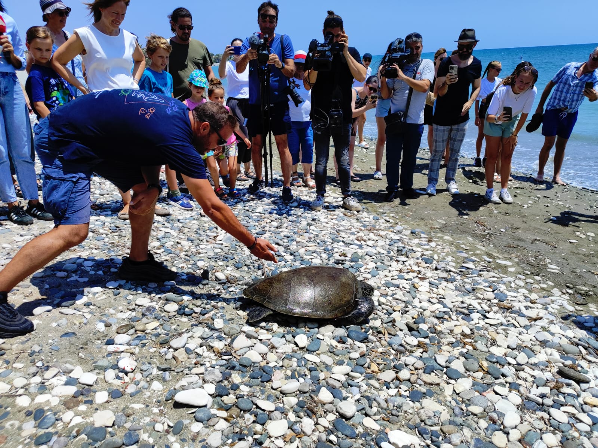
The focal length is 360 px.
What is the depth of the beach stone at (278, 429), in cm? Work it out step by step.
Endpoints: (266, 427), (288, 427)
Actual size ≈ 14.3 cm
Size in the image = 288 - 266 = 22 px
Distance = focal length * actual size / size in the image = 360 * 14.3 / 22 = 234.0 cm
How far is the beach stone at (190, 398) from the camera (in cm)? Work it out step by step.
Endpoints: (174, 400), (211, 397)
Actual size ≈ 25.1 cm
Size in the image = sqrt((211 - 174)^2 + (400 - 397)^2) = 37 px
Distance = focal length * actual size / size in the image = 360 * 25.1 / 37 = 244.2 cm
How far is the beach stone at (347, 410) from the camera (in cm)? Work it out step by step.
Endpoints: (336, 409), (356, 409)
Actual size ≈ 14.0 cm
Size in the image = 356 - 336 = 20 px
Distance = focal length * actual size / size in the image = 360 * 14.0 / 20 = 252.0 cm
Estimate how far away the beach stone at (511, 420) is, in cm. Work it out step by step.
Endpoints: (502, 420), (520, 420)
Actual size ≈ 12.2 cm
Size in the image = 520 - 502 = 18 px
Distance = focal length * actual size / size in the image = 360 * 12.2 / 18 = 244.0 cm
